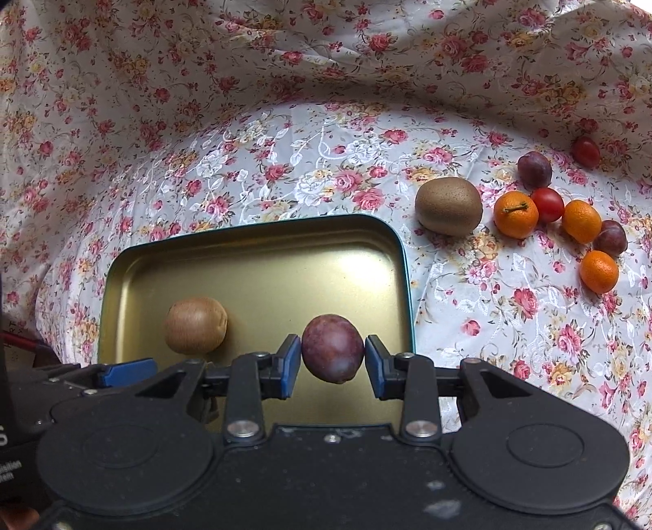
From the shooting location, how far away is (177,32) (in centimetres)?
28.3

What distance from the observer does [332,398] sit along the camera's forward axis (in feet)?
0.747

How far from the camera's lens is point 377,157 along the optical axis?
303mm

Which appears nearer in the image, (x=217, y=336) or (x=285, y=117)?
(x=217, y=336)

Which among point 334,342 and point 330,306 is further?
point 330,306

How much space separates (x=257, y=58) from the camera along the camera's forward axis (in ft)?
1.021

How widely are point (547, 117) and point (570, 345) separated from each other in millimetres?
256

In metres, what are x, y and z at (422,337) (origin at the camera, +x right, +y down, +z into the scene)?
(0.070, 0.056, 0.232)

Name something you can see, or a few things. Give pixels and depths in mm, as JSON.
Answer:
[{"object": "plum", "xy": [332, 353], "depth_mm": 125}, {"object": "gold tray", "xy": [261, 253], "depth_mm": 283}]

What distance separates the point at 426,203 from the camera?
23.5 cm

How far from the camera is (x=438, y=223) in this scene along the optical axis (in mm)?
237

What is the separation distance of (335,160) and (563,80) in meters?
0.280

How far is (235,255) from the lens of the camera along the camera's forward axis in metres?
0.287

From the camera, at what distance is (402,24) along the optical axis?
0.241 m

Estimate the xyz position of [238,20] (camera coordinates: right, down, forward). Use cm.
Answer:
(-12.0, -30.9, 27.3)

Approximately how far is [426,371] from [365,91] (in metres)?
0.370

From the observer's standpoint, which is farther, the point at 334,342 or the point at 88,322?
the point at 88,322

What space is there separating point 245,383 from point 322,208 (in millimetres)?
231
